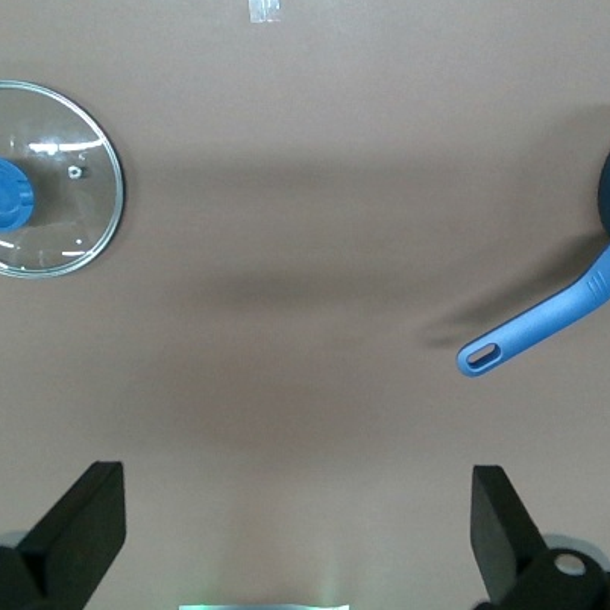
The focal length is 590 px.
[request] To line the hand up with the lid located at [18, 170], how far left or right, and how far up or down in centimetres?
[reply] 23.6 cm to the left, 10.0 cm up
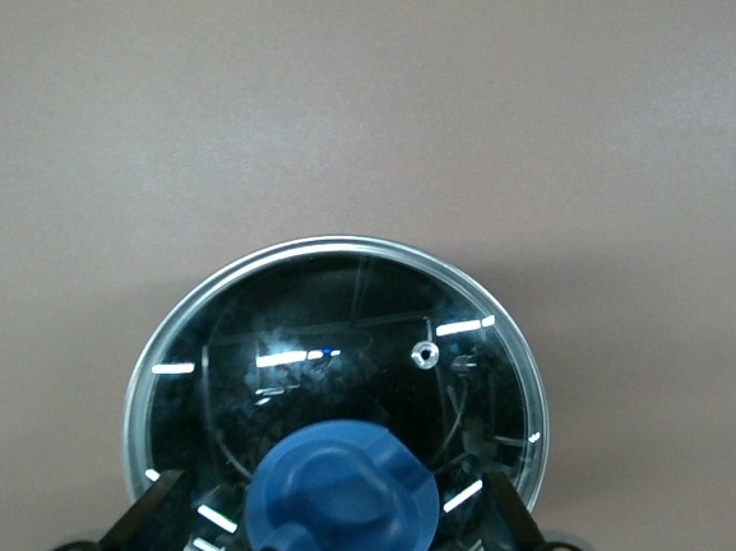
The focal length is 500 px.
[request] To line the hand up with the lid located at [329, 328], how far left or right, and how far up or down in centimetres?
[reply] 0.5 cm to the left, 4.6 cm up
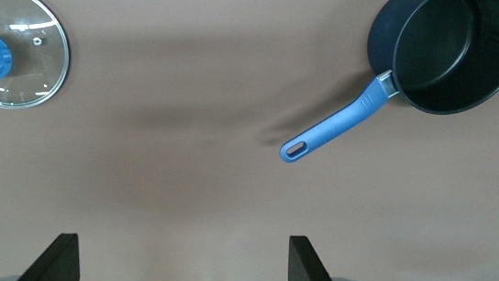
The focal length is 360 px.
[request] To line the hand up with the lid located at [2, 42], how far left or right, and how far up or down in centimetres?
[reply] 24.2 cm to the left, 11.7 cm up
